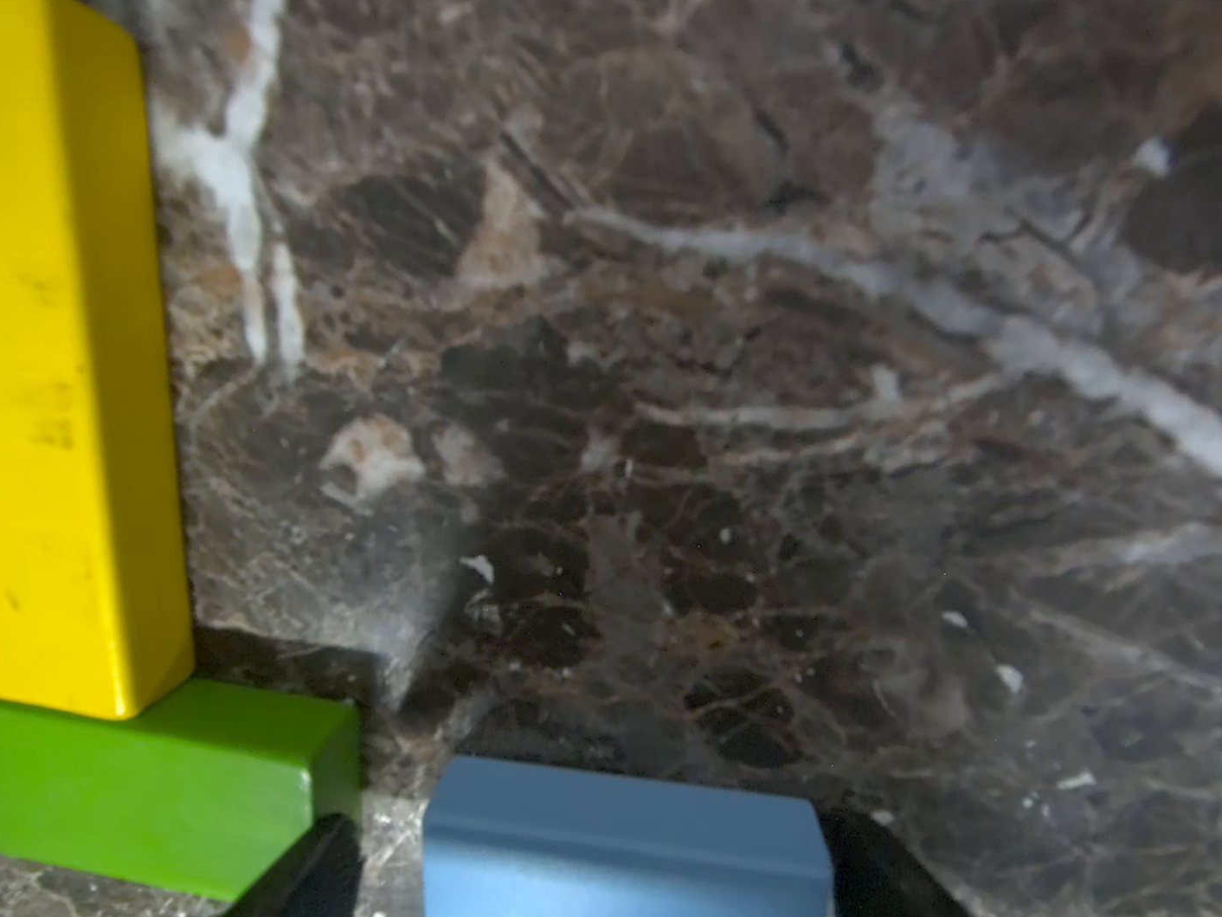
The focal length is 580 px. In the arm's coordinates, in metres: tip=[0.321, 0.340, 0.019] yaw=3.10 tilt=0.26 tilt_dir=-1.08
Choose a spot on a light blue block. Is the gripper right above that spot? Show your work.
Light blue block: at (621, 883)
Going straight down, the gripper lands at: (594, 836)
Error right in the picture ~ 0.006 m
Error up in the picture ~ 0.007 m (measured in the arm's xy plane; from this camera angle, the point appears below the landing spot)
Picture right, in the arm's axes = (cos(yaw), sin(yaw)) = (cos(3.10), sin(3.10)) = (-0.999, 0.042)
Picture up, in the arm's axes = (-sin(yaw), cos(yaw)) = (-0.042, -0.999)
Move = error right * picture right + error up * picture up = 0.006 * (-0.999, 0.042) + 0.007 * (-0.042, -0.999) = (-0.006, -0.007) m
Target = tip + move = (0.321, 0.340) + (-0.006, -0.007) = (0.315, 0.333) m
Length of the move = sqrt((-0.006)**2 + (-0.007)**2) = 0.009 m
Lined up (within 0.02 m)? 0.009 < 0.02, so yes
